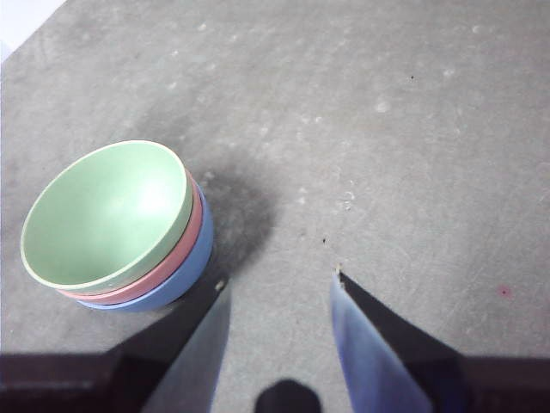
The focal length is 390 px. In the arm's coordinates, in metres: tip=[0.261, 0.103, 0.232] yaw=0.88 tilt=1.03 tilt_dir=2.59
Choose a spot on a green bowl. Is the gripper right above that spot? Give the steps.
Green bowl: at (107, 216)
Where the gripper would land: (339, 404)
Gap right in the picture ≈ -0.219 m
Gap up in the picture ≈ 0.171 m
Picture right, in the arm's axes = (cos(yaw), sin(yaw)) = (cos(0.88), sin(0.88)) = (0.637, 0.771)
Picture up, in the arm's axes = (-sin(yaw), cos(yaw)) = (-0.771, 0.637)
Move = gap right * picture right + gap up * picture up = -0.219 * (0.637, 0.771) + 0.171 * (-0.771, 0.637) = (-0.271, -0.060) m
New position = tip + move = (0.261, 0.103) + (-0.271, -0.060) = (-0.010, 0.043) m
Length of the move = sqrt((-0.271)^2 + (-0.060)^2) = 0.278 m
Lined up (within 0.02 m)? 0.278 >= 0.02, so no
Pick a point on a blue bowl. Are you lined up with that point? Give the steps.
Blue bowl: at (176, 288)
Where the gripper would land: (339, 404)
Gap right in the picture ≈ -0.130 m
Gap up in the picture ≈ 0.085 m
Picture right, in the arm's axes = (cos(yaw), sin(yaw)) = (cos(0.88), sin(0.88)) = (0.637, 0.771)
Picture up, in the arm's axes = (-sin(yaw), cos(yaw)) = (-0.771, 0.637)
Move = gap right * picture right + gap up * picture up = -0.130 * (0.637, 0.771) + 0.085 * (-0.771, 0.637) = (-0.148, -0.046) m
New position = tip + move = (0.261, 0.103) + (-0.148, -0.046) = (0.113, 0.057) m
Length of the move = sqrt((-0.148)^2 + (-0.046)^2) = 0.155 m
Lined up (within 0.02 m)? 0.155 >= 0.02, so no
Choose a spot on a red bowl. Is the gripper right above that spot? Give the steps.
Red bowl: at (173, 262)
Where the gripper would land: (339, 404)
Gap right in the picture ≈ -0.121 m
Gap up in the picture ≈ 0.092 m
Picture right, in the arm's axes = (cos(yaw), sin(yaw)) = (cos(0.88), sin(0.88)) = (0.637, 0.771)
Picture up, in the arm's axes = (-sin(yaw), cos(yaw)) = (-0.771, 0.637)
Move = gap right * picture right + gap up * picture up = -0.121 * (0.637, 0.771) + 0.092 * (-0.771, 0.637) = (-0.148, -0.035) m
New position = tip + move = (0.261, 0.103) + (-0.148, -0.035) = (0.113, 0.068) m
Length of the move = sqrt((-0.148)^2 + (-0.035)^2) = 0.152 m
Lined up (within 0.02 m)? 0.152 >= 0.02, so no
